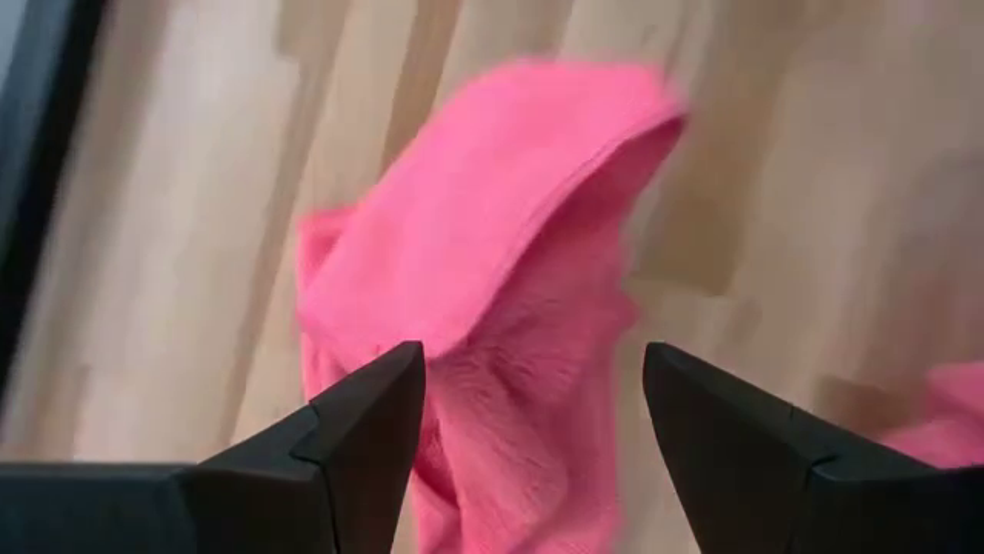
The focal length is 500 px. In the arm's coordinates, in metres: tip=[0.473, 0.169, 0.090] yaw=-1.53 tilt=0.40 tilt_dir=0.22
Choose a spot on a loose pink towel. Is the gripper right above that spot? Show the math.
Loose pink towel: at (492, 263)
Going straight down, the gripper lands at: (540, 353)
Error right in the picture: about -0.011 m
Error up in the picture: about 0.024 m
Picture right, in the arm's axes = (cos(yaw), sin(yaw)) = (cos(-1.53), sin(-1.53)) = (0.041, -0.999)
Picture up, in the arm's axes = (-sin(yaw), cos(yaw)) = (0.999, 0.041)
Move = error right * picture right + error up * picture up = -0.011 * (0.041, -0.999) + 0.024 * (0.999, 0.041) = (0.024, 0.012) m
New position = tip + move = (0.473, 0.169) + (0.024, 0.012) = (0.497, 0.181) m
Length of the move = sqrt(0.024^2 + 0.012^2) = 0.027 m
Lined up (within 0.02 m)? 0.027 >= 0.02, so no
